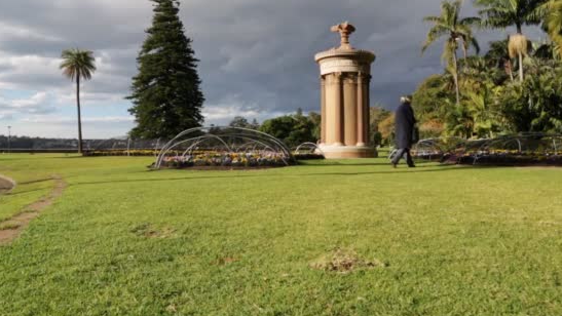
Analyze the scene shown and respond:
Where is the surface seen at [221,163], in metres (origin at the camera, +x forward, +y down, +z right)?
(16.60, 0.21, -2.22)

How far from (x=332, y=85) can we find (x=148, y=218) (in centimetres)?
1892

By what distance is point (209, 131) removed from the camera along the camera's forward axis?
21331mm

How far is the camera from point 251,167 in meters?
16.2

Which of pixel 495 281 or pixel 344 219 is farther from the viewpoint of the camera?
pixel 344 219

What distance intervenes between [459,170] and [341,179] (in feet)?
13.1

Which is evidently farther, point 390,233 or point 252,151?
point 252,151

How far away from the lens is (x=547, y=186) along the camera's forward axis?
8.63 meters

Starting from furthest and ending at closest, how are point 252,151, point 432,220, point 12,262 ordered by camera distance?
point 252,151 → point 432,220 → point 12,262

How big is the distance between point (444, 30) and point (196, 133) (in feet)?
75.4

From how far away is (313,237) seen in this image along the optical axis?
15.8 feet

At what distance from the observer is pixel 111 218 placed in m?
6.27

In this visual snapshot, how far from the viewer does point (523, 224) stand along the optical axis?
5.21 m

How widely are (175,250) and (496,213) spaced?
4.14 meters

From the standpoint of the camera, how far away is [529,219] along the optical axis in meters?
5.49

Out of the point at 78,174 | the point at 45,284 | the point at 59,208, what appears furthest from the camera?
the point at 78,174

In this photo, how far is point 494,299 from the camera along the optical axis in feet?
10.2

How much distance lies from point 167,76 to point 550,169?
37.3m

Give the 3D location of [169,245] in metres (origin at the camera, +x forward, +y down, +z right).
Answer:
(4.65, 0.92, -1.17)

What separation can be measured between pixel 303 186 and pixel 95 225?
15.4ft

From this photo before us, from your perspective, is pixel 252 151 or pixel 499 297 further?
pixel 252 151

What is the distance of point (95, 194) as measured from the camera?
9207 mm

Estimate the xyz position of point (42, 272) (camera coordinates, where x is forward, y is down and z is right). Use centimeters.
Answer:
(388, 100, -208)
